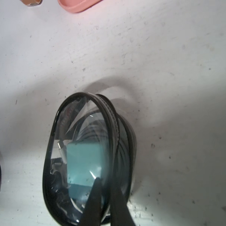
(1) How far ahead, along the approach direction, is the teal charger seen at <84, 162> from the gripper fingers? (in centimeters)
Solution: 1.3cm.
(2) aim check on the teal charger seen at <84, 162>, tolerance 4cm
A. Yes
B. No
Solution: A
